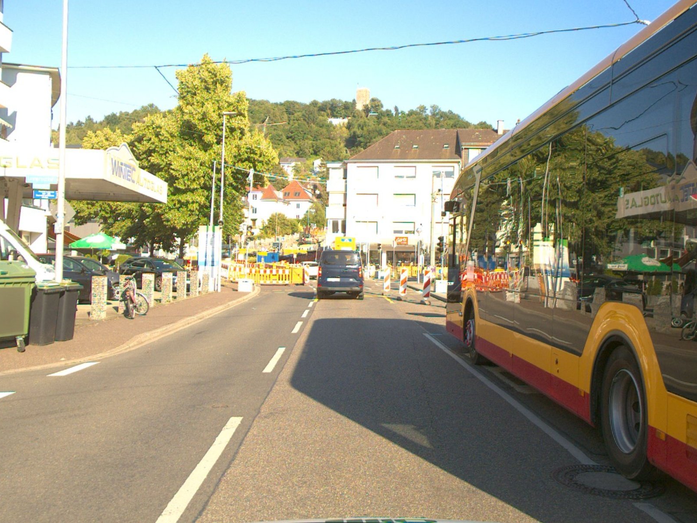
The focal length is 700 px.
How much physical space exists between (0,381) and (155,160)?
35.6 metres

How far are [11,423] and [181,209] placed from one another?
38246 millimetres

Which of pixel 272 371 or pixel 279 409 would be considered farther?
pixel 272 371

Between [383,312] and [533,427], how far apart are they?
1515 cm

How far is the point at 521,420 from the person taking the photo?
22.7 ft

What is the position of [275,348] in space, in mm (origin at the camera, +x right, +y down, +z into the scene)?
(-1316, 1492, 12596)

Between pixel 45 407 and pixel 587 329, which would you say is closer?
pixel 587 329

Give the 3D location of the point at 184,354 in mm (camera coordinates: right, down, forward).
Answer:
(-2818, 1523, 12060)

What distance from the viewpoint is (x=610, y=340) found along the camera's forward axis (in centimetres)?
553

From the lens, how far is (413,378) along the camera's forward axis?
31.0 ft

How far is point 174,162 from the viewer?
4233 centimetres

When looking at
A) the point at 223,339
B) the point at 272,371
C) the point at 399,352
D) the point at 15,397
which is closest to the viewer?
the point at 15,397

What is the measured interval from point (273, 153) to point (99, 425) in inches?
1552

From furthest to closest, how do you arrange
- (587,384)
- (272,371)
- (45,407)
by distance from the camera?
(272,371)
(45,407)
(587,384)

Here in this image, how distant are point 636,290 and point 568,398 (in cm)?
163

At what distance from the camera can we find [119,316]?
18.1m

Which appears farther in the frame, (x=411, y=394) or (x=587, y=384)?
(x=411, y=394)

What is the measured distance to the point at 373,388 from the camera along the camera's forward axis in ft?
28.1

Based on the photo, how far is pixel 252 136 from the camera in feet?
149

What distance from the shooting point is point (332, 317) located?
64.7 feet

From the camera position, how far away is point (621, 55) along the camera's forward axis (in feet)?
17.9

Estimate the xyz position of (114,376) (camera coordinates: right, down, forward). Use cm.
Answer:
(-319, 150, 957)

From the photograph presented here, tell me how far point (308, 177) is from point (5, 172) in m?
18.0
